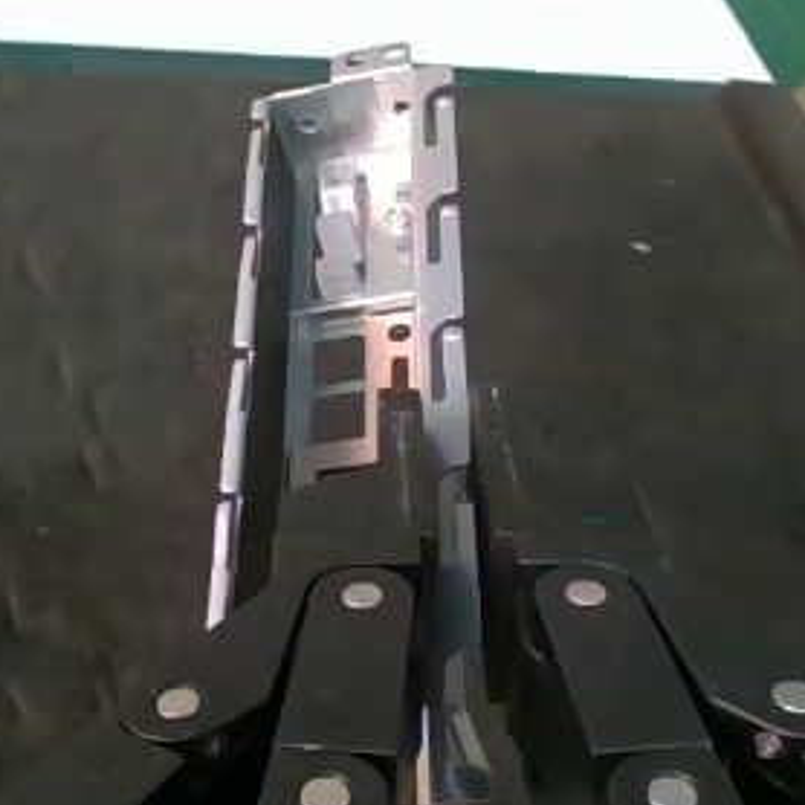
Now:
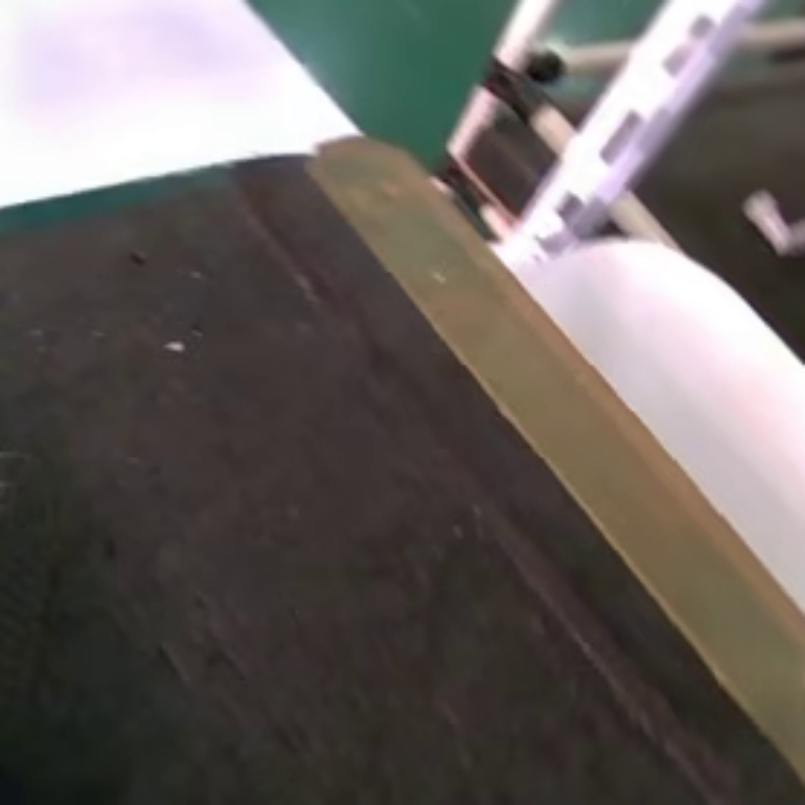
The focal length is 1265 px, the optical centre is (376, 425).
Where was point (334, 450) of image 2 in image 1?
[786, 396]
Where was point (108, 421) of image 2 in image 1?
[562, 301]
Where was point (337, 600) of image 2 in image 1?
[768, 553]
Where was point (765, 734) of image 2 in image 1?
out of view
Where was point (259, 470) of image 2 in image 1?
[706, 394]
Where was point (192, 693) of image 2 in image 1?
hidden
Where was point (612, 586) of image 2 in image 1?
out of view
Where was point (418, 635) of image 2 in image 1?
out of view
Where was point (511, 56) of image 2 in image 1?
out of view
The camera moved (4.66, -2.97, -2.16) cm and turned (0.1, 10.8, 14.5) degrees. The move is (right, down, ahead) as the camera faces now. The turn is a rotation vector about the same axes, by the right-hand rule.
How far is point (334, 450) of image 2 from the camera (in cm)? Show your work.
Same point in image 1: (786, 396)
Lens distortion: small
With the camera's turn undone = (786, 396) rotated by (-0.1, -10.8, -14.5) degrees = (518, 331)
Disparity in x = 518 - 334 = 184 px
Pixels from centre = 518 - 376 = 142 px
Depth = (focal length * move right - pixels from centre * move ahead) / disparity = (1265 * 4.66 - 142 * (-2.16)) / 184 = (5894.9 - (-306.72)) / 184 = 6201.62 / 184 = 33.7 cm
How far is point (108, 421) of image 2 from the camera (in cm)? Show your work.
Same point in image 1: (562, 301)
Lens distortion: small
With the camera's turn undone = (562, 301) rotated by (-0.1, -10.8, -14.5) degrees = (288, 292)
Disparity in x = 288 - 108 = 180 px
Pixels from centre = 288 - 376 = -88 px
Depth = (focal length * move right - pixels from centre * move ahead) / disparity = (1265 * 4.66 - (-88) * (-2.16)) / 180 = (5894.9 - 190.08) / 180 = 5704.82 / 180 = 31.7 cm
